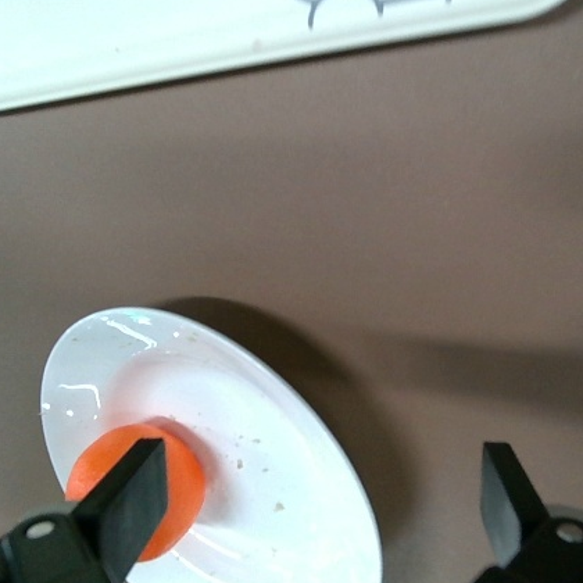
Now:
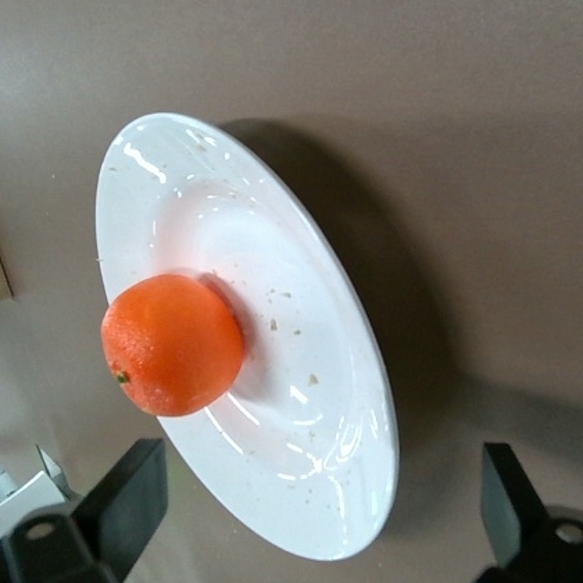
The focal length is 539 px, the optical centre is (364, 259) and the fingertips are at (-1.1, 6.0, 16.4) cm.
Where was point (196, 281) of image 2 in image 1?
[156, 428]
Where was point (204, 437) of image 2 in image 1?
[164, 570]
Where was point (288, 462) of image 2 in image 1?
[255, 580]
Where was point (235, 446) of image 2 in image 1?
[196, 570]
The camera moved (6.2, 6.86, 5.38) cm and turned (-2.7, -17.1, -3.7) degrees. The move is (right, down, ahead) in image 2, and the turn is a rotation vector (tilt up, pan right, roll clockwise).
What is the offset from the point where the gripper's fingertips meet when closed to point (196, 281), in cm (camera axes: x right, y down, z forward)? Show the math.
Match in image 1: (156, 428)
Lens distortion: small
Without the rotation = (156, 428) rotated by (2.7, 17.1, 3.7) degrees = (319, 382)
Shift in x = 319 - 196 = 123 px
Pixels from centre = 319 - 364 = -45 px
Depth = (focal length · move right - pixels from centre · move ahead) / shift = (539 · 6.2 - (-45) · 5.38) / 123 = (3341.8 - (-242.1)) / 123 = 3583.9 / 123 = 29.1 cm
Right of the camera = (x - centre x) · depth / focal length = (196 - 364) · 29.1 / 539 = -9.1 cm
Down from the camera = (y - centre y) · depth / focal length = (281 - 259) · 29.1 / 539 = 1.2 cm
Offset = (right, down, depth) - fingertips = (-9.1, 1.2, 29.1) - (-1.1, 6.0, 16.4) = (-8.0, -4.8, 12.7) cm
Would closing now pinch that exact spot? no
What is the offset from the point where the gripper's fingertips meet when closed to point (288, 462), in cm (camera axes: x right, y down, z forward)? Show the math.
Match in image 1: (255, 580)
Lens distortion: small
Without the rotation = (255, 580) rotated by (2.7, 17.1, 3.7) degrees = (399, 538)
Shift in x = 399 - 288 = 111 px
Pixels from centre = 399 - 364 = 35 px
Depth = (focal length · move right - pixels from centre · move ahead) / shift = (539 · 6.2 - 35 · 5.38) / 111 = (3341.8 - 188.3) / 111 = 3153.5 / 111 = 28.4 cm
Right of the camera = (x - centre x) · depth / focal length = (288 - 364) · 28.4 / 539 = -4.0 cm
Down from the camera = (y - centre y) · depth / focal length = (462 - 259) · 28.4 / 539 = 10.7 cm
Offset = (right, down, depth) - fingertips = (-4.0, 10.7, 28.4) - (-1.1, 6.0, 16.4) = (-2.9, 4.7, 12.0) cm
Would closing now pinch that exact spot? no
